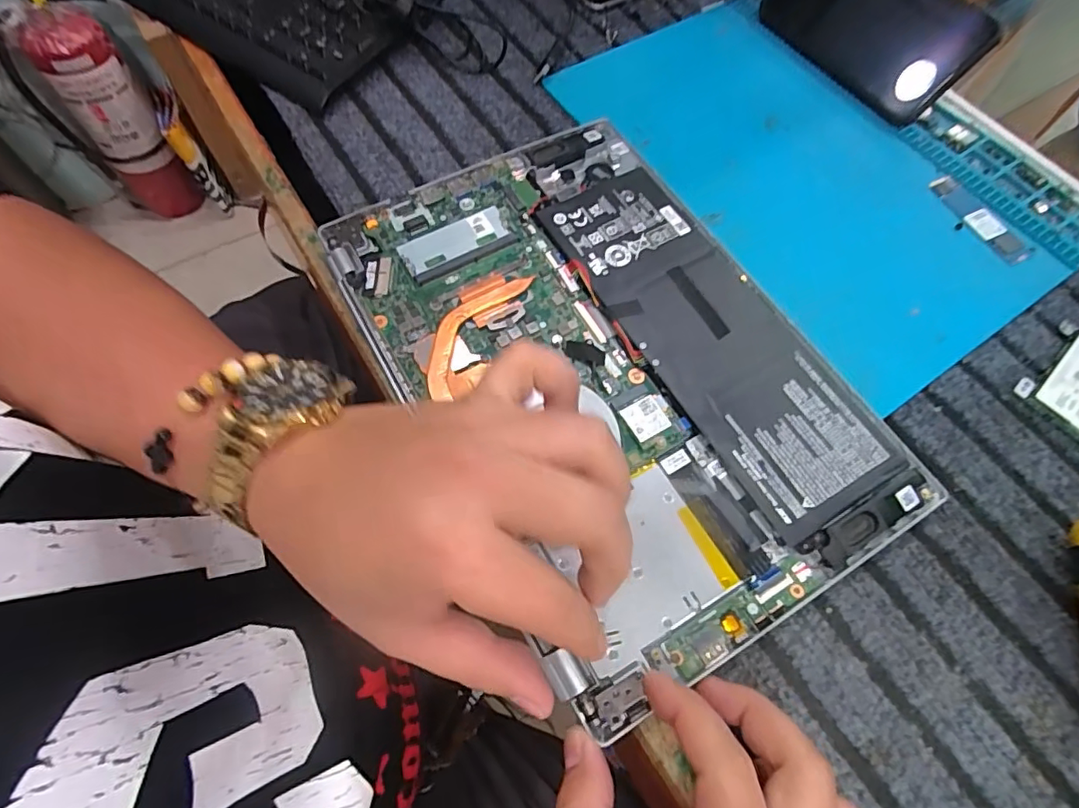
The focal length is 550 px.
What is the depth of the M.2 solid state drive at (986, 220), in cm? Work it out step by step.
Edges: (929, 183), (1024, 261)
Real size ≈ 8.3 cm
Size in pixels = √((1024 - 929)² + (261 - 183)²) = 123 px
Distance from the camera = focal length × real size / size in pixels = 550 × 8.3 / 123 = 37.1 cm
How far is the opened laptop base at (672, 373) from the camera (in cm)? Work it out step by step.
Edges: (447, 175), (772, 630)
Real size ≈ 31.7 cm
Size in pixels = √((772 - 447)² + (630 - 175)²) = 559 px
Distance from the camera = focal length × real size / size in pixels = 550 × 31.7 / 559 = 31.2 cm
